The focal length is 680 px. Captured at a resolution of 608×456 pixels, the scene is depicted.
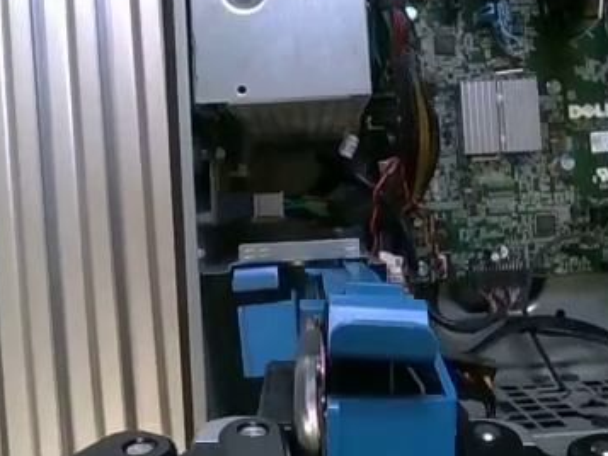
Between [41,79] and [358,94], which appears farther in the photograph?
[41,79]

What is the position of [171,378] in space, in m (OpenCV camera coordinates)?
(-0.081, 0.091, 0.413)

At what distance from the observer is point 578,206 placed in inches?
15.06

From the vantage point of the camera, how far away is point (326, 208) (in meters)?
0.329

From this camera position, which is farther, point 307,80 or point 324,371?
point 307,80

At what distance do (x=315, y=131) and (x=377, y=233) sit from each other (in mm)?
59

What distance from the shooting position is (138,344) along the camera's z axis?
1.350ft

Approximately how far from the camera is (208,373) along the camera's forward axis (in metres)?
0.244

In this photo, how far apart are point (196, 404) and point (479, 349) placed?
0.673ft

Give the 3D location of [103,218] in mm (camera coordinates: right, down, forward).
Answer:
(-122, -6, 409)

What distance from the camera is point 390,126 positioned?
1.213 feet

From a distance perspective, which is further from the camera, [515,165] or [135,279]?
[135,279]

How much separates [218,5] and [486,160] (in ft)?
0.649

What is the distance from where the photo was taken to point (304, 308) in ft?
0.788

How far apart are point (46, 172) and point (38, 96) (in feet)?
0.156

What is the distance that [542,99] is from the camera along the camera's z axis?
38.1cm

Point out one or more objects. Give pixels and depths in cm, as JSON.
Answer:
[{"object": "blue bracket", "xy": [382, 404], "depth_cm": 12.1}]

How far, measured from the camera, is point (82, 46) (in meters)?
0.409
